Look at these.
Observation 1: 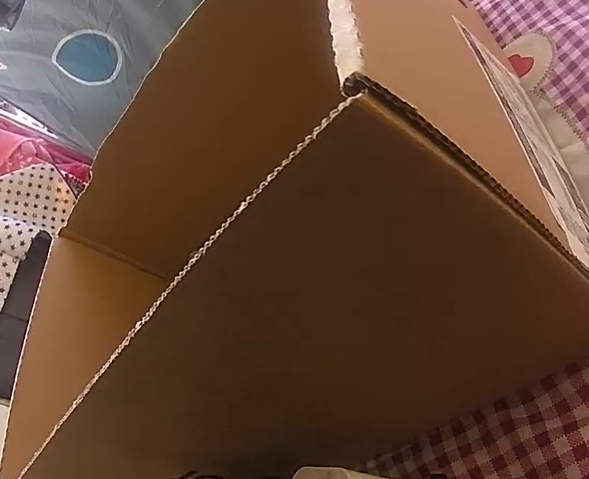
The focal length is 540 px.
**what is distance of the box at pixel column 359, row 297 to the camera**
Roughly 10.8 centimetres.

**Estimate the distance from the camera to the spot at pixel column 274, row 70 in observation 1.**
Roughly 29.1 centimetres.

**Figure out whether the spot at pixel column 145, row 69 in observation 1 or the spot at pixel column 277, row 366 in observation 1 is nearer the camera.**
The spot at pixel column 277, row 366 in observation 1.

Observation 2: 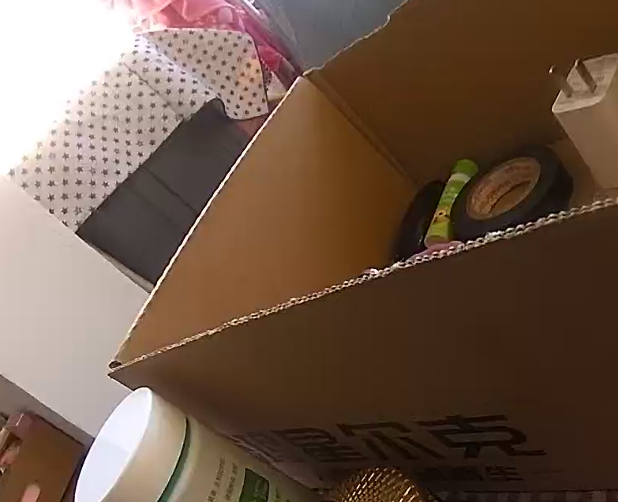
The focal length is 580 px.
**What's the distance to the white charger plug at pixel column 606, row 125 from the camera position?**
Roughly 21.8 centimetres.

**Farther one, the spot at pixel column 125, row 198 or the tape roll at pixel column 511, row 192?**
The spot at pixel column 125, row 198.

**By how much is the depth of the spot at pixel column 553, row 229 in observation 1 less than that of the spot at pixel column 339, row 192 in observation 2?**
22.7 centimetres.

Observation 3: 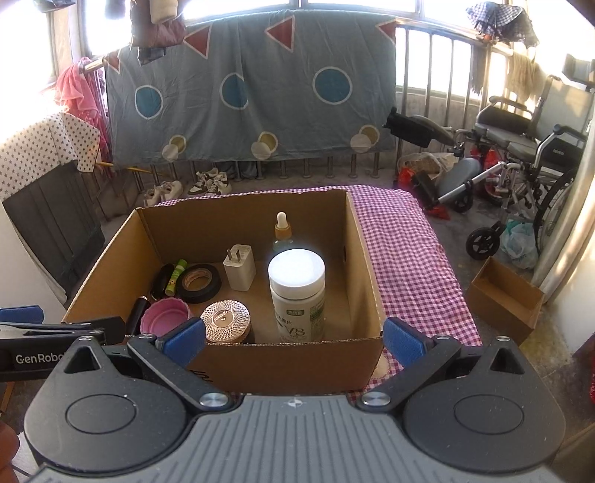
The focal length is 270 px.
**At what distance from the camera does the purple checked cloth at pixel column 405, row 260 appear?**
Roughly 38.4 centimetres.

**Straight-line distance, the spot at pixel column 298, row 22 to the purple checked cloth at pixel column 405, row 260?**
Roughly 131.1 centimetres.

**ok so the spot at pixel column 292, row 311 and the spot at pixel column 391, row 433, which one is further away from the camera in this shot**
The spot at pixel column 292, row 311.

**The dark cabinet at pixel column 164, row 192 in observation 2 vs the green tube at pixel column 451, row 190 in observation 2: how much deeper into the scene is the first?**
Roughly 85.9 centimetres.

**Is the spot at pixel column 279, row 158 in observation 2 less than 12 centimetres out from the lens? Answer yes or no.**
No.

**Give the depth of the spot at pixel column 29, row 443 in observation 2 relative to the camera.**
Roughly 93.6 centimetres.

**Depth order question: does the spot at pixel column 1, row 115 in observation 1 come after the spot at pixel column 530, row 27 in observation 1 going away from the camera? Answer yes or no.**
Yes.

